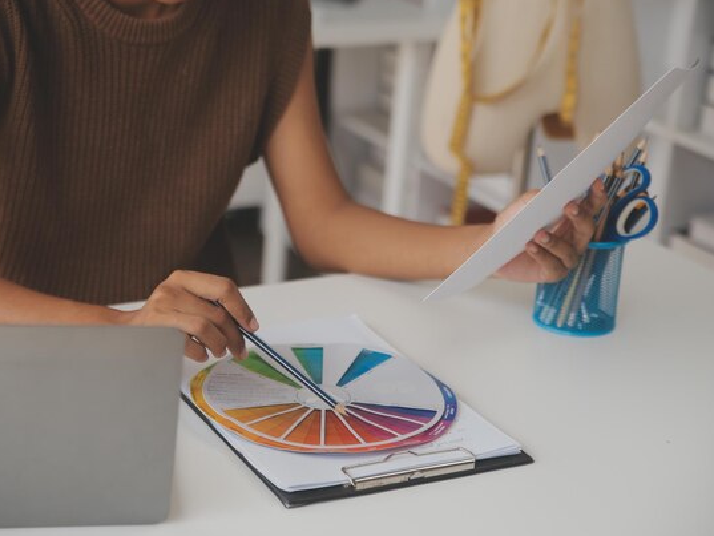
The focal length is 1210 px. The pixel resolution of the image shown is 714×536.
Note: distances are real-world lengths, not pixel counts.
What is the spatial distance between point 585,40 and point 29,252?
3.53ft

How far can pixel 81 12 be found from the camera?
4.36ft

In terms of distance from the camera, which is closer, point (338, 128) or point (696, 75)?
point (696, 75)

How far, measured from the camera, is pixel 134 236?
1.48 metres

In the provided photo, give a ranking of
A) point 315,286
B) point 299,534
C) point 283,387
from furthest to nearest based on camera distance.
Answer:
point 315,286 > point 283,387 > point 299,534

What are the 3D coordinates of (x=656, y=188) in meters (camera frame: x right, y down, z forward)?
(0.63, -0.17, 2.55)

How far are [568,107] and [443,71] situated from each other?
8.8 inches

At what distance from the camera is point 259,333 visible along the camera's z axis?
46.8 inches

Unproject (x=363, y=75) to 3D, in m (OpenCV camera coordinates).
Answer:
(0.02, -0.53, 3.31)

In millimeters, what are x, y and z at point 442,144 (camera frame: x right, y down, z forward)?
(152, -221, 2169)

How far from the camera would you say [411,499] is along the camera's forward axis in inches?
36.7

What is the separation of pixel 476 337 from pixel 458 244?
6.3 inches

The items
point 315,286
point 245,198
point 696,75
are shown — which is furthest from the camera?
point 245,198

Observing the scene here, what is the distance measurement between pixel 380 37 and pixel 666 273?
1.33m

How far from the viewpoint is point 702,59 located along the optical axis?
2400 millimetres

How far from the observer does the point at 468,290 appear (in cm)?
135

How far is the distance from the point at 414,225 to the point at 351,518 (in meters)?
0.57

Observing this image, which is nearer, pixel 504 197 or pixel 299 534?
pixel 299 534

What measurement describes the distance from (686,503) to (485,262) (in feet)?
0.97

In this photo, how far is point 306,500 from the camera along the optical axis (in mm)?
914

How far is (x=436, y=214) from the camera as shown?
3154 mm

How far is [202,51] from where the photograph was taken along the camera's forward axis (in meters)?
1.45

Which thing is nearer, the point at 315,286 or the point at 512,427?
the point at 512,427
